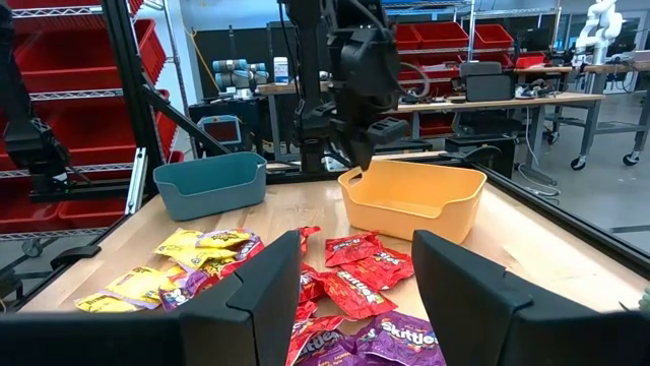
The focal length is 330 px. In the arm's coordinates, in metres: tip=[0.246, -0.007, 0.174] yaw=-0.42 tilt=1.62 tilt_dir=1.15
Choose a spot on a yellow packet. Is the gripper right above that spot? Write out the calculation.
Yellow packet: at (98, 303)
Going straight down, the gripper lands: below the picture
Offset right in the picture ≈ -0.272 m
Offset up in the picture ≈ 0.199 m
Picture right, in the arm's axes = (cos(yaw), sin(yaw)) = (cos(-0.42), sin(-0.42)) = (0.913, -0.408)
Picture up, in the arm's axes = (-sin(yaw), cos(yaw)) = (0.408, 0.913)
Move = offset right · picture right + offset up · picture up = -0.272 · (0.913, -0.408) + 0.199 · (0.408, 0.913) = (-0.167, 0.293) m
Target = tip + move = (0.246, -0.007) + (-0.167, 0.293) = (0.079, 0.286) m
Distance to move = √((-0.167)² + 0.293²) = 0.337 m
Lined up (within 0.02 m)? 0.337 ≥ 0.02, so no
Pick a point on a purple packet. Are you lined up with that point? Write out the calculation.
Purple packet: at (398, 339)
Going straight down, the gripper lands: below the picture
Offset right in the picture ≈ 0.040 m
Offset up in the picture ≈ 0.135 m
Picture right, in the arm's axes = (cos(yaw), sin(yaw)) = (cos(-0.42), sin(-0.42)) = (0.913, -0.408)
Picture up, in the arm's axes = (-sin(yaw), cos(yaw)) = (0.408, 0.913)
Move = offset right · picture right + offset up · picture up = 0.040 · (0.913, -0.408) + 0.135 · (0.408, 0.913) = (0.092, 0.107) m
Target = tip + move = (0.246, -0.007) + (0.092, 0.107) = (0.338, 0.100) m
Distance to move = √(0.092² + 0.107²) = 0.141 m
Lined up (within 0.02 m)? 0.141 ≥ 0.02, so no
